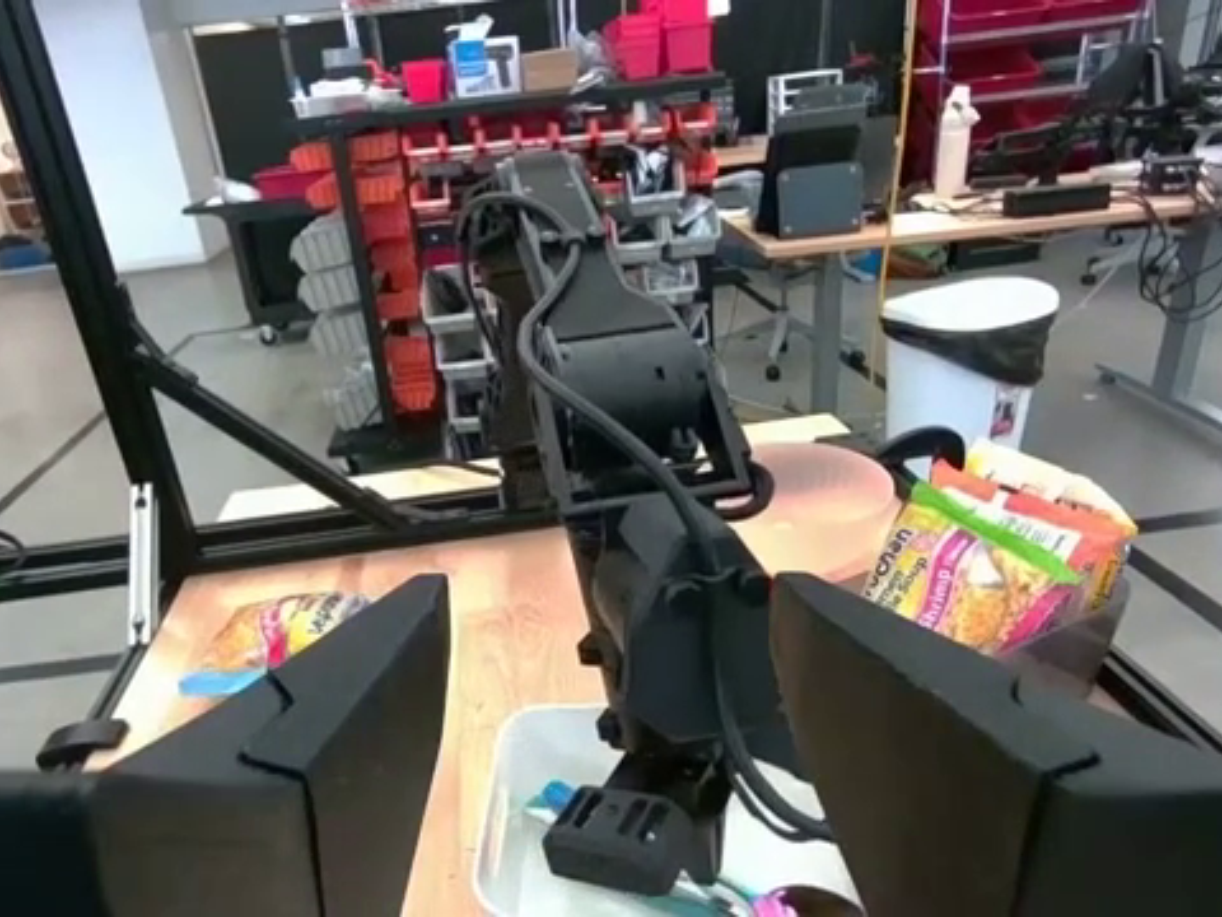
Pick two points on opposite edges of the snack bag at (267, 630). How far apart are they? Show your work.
Physical span ≈ 12.9 cm
Edge pixels: (182, 689), (321, 594)
Span in the image = √((321 − 182)² + (689 − 594)²) = 168 px
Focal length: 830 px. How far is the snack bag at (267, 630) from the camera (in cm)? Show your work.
Depth = focal length × physical span ÷ span in the image = 830 × 12.9 ÷ 168 = 63.7 cm
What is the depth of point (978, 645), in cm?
50.8
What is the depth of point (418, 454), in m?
2.953
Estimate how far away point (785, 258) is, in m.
2.256
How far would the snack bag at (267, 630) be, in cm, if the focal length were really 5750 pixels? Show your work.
Depth = focal length × physical span ÷ span in the image = 5750 × 12.9 ÷ 168 = 441.5 cm
